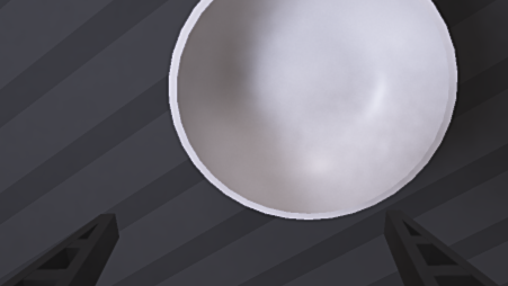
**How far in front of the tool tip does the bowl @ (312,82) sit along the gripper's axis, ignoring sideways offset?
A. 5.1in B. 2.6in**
B

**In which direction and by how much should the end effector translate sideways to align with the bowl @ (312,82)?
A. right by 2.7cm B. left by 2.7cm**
A

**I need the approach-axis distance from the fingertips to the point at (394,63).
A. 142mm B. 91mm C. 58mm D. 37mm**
C

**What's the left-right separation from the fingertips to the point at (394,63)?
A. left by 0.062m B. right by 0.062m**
B

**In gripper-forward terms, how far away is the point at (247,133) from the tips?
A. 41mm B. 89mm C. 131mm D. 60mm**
D

